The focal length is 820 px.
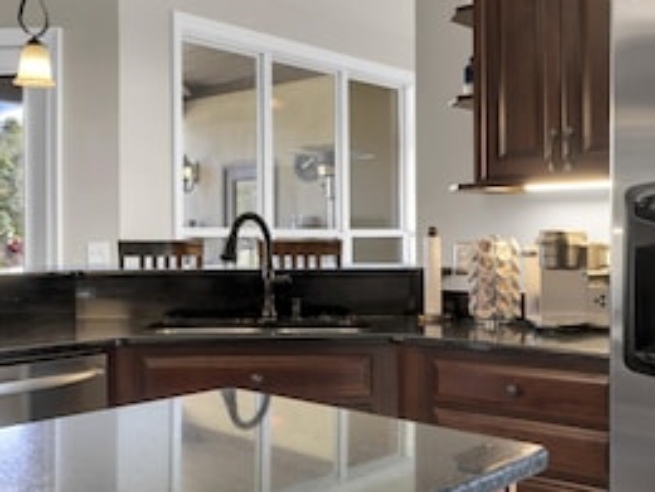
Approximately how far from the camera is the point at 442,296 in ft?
10.00

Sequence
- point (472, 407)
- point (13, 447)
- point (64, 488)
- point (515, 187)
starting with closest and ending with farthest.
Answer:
point (64, 488) < point (13, 447) < point (472, 407) < point (515, 187)

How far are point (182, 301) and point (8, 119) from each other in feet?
7.91

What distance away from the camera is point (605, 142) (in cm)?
245

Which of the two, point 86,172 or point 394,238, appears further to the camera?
point 394,238

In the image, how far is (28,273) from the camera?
9.46 feet

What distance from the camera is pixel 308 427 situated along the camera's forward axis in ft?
4.14

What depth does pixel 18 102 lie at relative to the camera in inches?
187

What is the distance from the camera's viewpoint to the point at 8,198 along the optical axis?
476cm

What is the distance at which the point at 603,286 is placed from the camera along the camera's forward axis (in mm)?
2678

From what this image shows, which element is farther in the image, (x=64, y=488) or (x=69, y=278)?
(x=69, y=278)

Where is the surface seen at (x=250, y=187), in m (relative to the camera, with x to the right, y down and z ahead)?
(-0.54, -0.40, 5.63)

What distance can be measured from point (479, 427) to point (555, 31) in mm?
1222

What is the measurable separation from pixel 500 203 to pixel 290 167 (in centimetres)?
302

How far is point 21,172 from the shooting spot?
4.75m

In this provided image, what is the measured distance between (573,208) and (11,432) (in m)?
2.23

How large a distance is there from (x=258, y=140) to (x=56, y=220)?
1.57m

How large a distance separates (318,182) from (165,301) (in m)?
3.32

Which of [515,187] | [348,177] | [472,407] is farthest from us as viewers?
[348,177]

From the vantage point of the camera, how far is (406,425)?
50.5 inches

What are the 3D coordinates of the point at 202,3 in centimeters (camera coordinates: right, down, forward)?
(-79, -151, 512)

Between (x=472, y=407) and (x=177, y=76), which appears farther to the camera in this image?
(x=177, y=76)

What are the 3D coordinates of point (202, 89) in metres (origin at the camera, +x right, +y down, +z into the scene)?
(-0.82, -1.01, 5.30)
